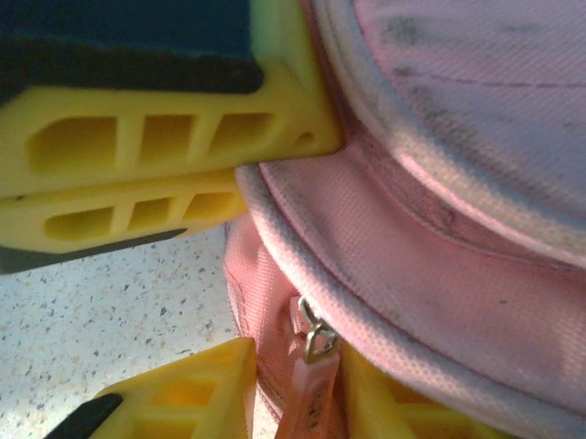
Q: In this picture, how far from the camera is the spot at (298, 208)? Roughly is fine. Tell me briefly.
A: 6 centimeters or so.
Q: What's the z-distance of the spot at (6, 332) from the camera? Roughly is fine. Tell me briefly.
A: Maybe 20 centimeters.
Q: Next: the spot at (530, 307) or the spot at (27, 374), which is closer to the camera? Tell me briefly.
A: The spot at (530, 307), I think.
Q: From this vantage point, how far off is the spot at (207, 245)? Roughly is fine. Answer in a sentence.
A: It's 20 centimeters away.
Q: how far apart the spot at (27, 374) and the spot at (298, 208)
Roughly is fine. Tell me briefly.
A: Around 20 centimeters.
Q: What's the range from the camera to the spot at (284, 384)? Roughly is fine. Tell me briefly.
A: Maybe 9 centimeters.
